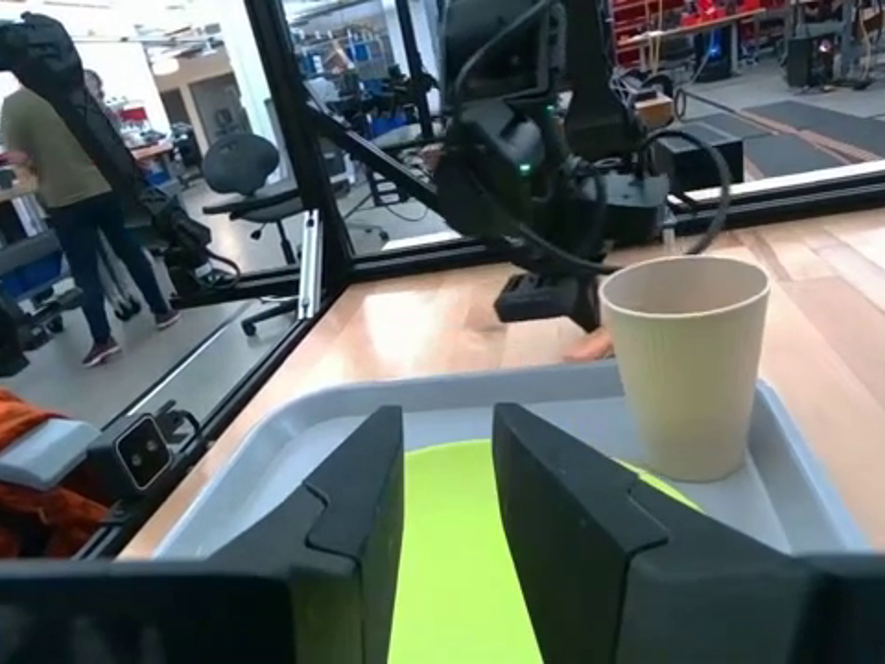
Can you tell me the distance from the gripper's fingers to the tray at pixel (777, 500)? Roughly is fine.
Around 27 centimeters
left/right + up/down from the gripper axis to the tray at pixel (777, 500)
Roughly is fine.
Right 18 centimeters / down 13 centimeters
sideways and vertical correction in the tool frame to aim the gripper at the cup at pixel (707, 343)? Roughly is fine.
Right 13 centimeters / down 5 centimeters
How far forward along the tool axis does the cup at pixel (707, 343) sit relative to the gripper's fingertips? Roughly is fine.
Around 16 centimeters
